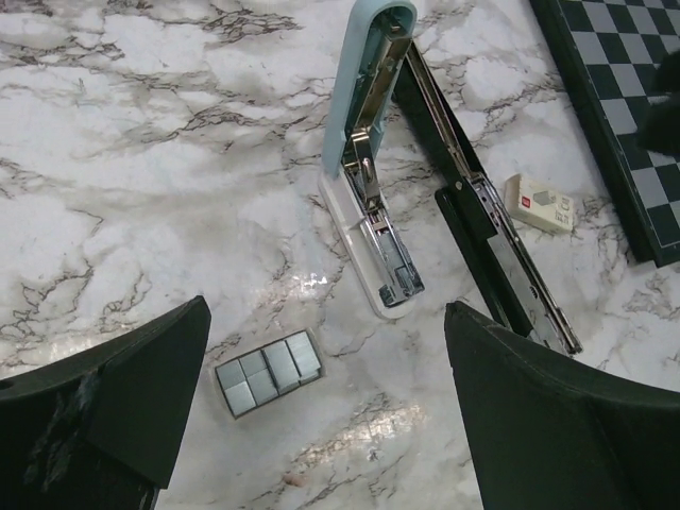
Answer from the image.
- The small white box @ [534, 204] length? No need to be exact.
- roughly 6 cm
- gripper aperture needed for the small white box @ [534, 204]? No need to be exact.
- roughly 3 cm
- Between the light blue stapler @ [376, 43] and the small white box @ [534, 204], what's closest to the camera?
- the light blue stapler
